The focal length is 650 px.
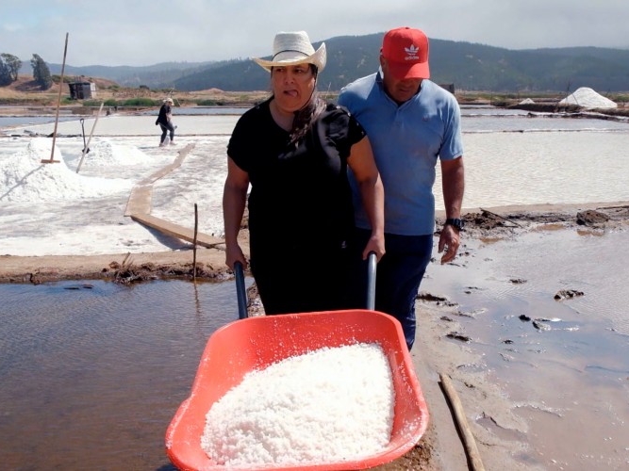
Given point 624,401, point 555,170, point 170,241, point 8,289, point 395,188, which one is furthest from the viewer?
point 555,170

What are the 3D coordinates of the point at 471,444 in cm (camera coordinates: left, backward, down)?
(-61, -250, 82)

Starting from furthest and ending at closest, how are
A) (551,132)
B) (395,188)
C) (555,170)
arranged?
(551,132) → (555,170) → (395,188)

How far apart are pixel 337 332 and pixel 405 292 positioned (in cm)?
65

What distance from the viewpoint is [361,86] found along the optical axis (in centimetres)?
234

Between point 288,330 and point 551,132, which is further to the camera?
point 551,132

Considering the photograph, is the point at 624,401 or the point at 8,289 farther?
the point at 8,289

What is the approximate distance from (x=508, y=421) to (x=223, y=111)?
121ft

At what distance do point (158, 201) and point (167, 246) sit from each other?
7.30 ft

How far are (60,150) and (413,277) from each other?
41.9 feet

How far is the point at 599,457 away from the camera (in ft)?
8.36

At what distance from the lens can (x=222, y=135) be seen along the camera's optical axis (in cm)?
1783

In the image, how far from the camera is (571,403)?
3.01m

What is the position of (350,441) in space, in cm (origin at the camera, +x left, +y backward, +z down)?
(-8, -151, 48)

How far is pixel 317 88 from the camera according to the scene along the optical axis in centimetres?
207

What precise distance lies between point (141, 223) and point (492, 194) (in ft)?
14.4

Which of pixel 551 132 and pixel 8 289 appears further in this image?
pixel 551 132

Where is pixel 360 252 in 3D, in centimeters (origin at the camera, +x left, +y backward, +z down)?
(-17, -236, 6)

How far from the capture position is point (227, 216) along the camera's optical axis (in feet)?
7.43

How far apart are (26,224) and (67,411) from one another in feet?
14.1

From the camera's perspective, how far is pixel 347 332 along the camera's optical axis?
1949 millimetres

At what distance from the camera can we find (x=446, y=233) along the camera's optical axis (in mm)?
2546

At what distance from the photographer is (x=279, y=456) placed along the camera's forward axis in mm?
1436
